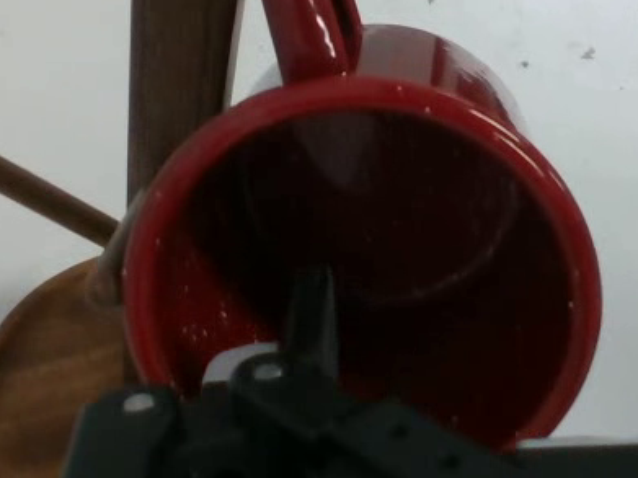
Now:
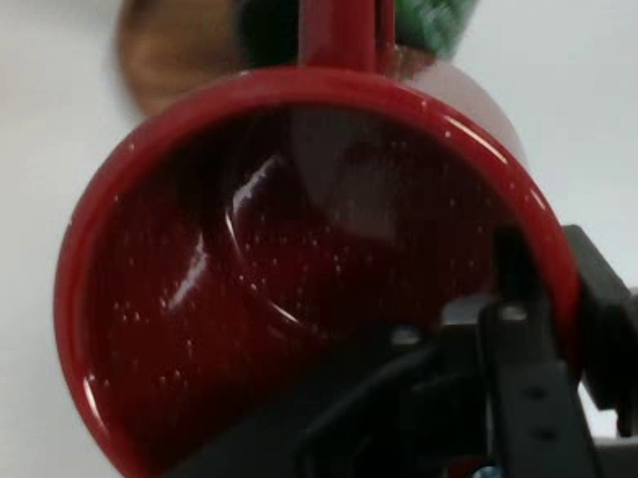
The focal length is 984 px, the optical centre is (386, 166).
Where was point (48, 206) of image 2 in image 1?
out of view
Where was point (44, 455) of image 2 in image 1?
out of view
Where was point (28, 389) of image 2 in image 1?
out of view
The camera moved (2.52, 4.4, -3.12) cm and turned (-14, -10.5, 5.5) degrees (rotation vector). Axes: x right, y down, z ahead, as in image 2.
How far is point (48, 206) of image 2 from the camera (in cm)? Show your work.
Same point in image 1: out of view, so can't triangulate
Estimated depth ≈ 43.8 cm
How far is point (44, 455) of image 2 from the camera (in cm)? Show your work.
Same point in image 1: out of view, so can't triangulate
Estimated depth ≈ 39.8 cm
